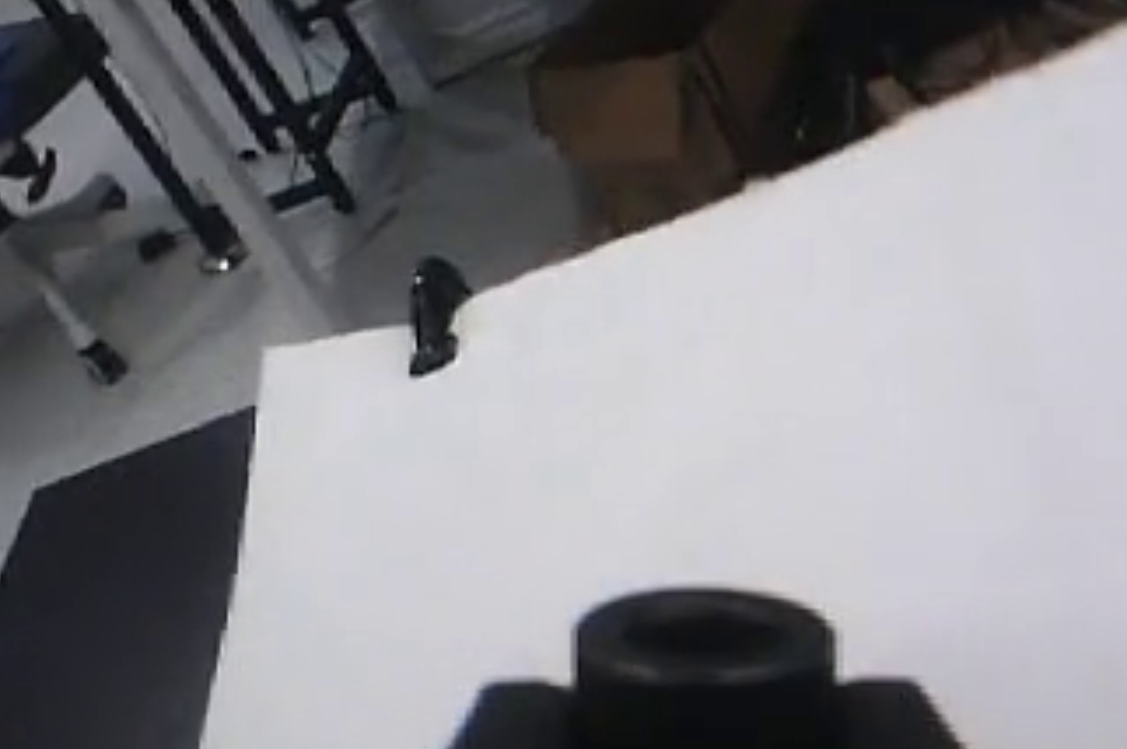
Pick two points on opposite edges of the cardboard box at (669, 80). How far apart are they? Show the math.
True span ≈ 37.8 cm
Edges: (554, 138), (804, 13)
Span in pixels = √((804 - 554)² + (138 - 13)²) = 280 px
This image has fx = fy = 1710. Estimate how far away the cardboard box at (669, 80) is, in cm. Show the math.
Distance from the camera = focal length · true span / span in pixels = 1710 · 37.8 / 280 = 230.8 cm
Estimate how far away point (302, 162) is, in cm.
301.1
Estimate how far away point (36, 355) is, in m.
3.01
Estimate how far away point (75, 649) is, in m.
0.69
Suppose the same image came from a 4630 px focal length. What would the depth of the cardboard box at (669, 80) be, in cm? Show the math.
Distance from the camera = focal length · true span / span in pixels = 4630 · 37.8 / 280 = 625.0 cm
